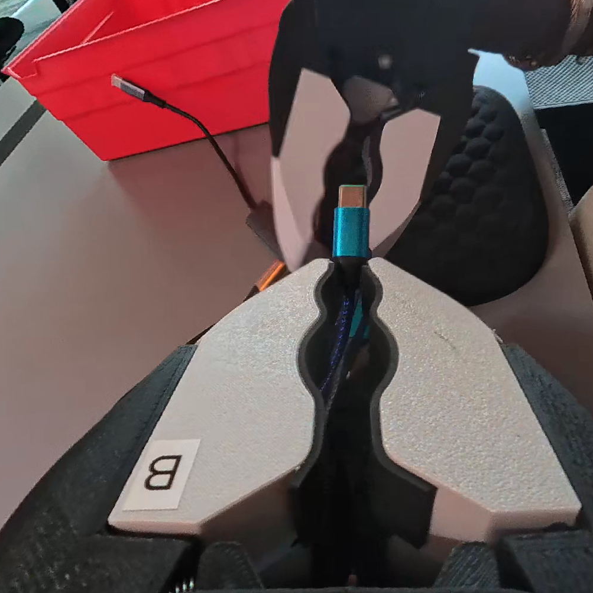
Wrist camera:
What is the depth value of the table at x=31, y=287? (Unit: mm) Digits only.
398
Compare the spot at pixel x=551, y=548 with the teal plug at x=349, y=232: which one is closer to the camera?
spot at pixel x=551, y=548
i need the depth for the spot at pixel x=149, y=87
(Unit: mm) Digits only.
407
